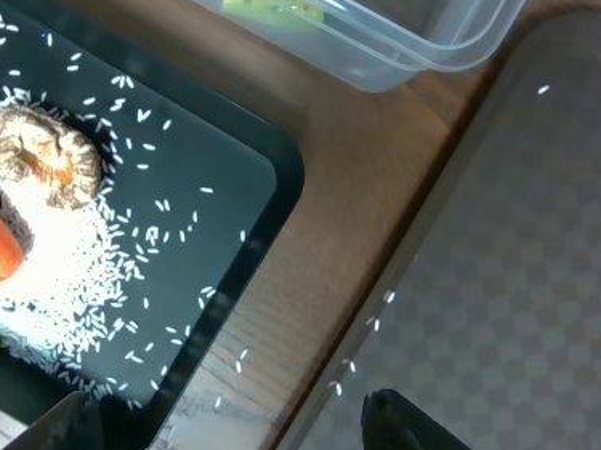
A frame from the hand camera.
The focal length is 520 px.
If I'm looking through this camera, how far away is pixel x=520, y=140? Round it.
30 cm.

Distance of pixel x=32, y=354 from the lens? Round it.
27 cm.

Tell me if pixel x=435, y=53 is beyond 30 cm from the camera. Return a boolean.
False

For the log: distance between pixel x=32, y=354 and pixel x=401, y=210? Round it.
22 cm.

